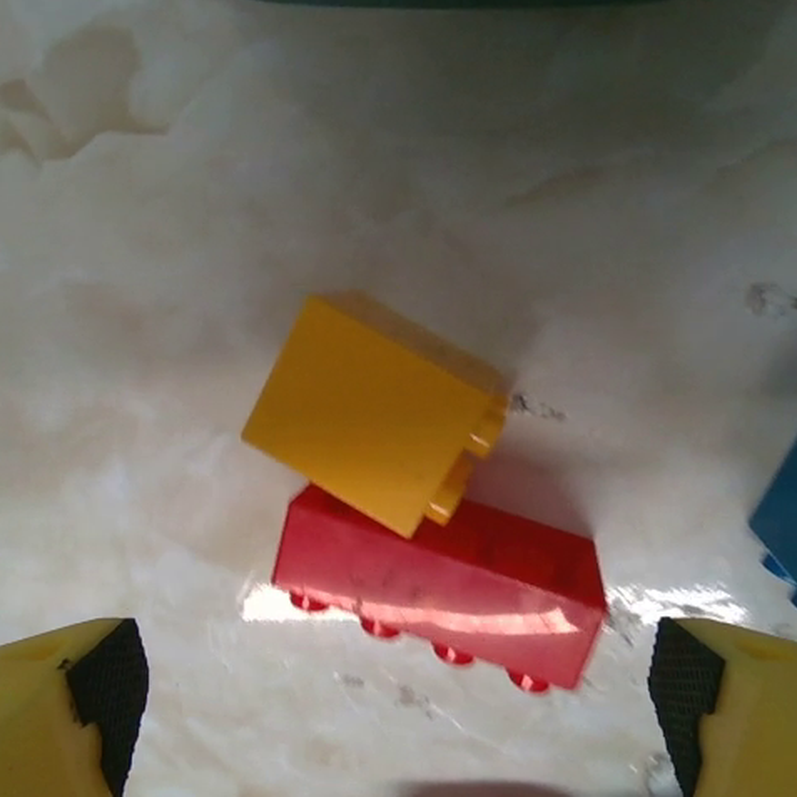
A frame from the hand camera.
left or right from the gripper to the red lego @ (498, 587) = right
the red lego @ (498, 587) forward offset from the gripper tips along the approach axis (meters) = 0.028
